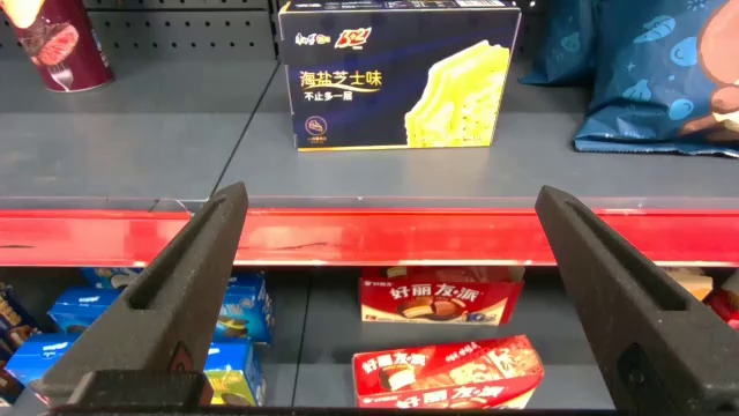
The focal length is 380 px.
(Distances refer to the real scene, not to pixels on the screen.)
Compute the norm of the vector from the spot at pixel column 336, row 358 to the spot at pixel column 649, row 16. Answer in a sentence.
Measured point to point, the spot at pixel column 336, row 358 and the spot at pixel column 649, row 16 are 55.4 cm apart.
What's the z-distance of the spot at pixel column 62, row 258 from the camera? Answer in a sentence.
Looking through the camera, the spot at pixel column 62, row 258 is about 26.8 cm away.
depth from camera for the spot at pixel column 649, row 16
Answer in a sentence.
The spot at pixel column 649, row 16 is at a depth of 28.1 cm.
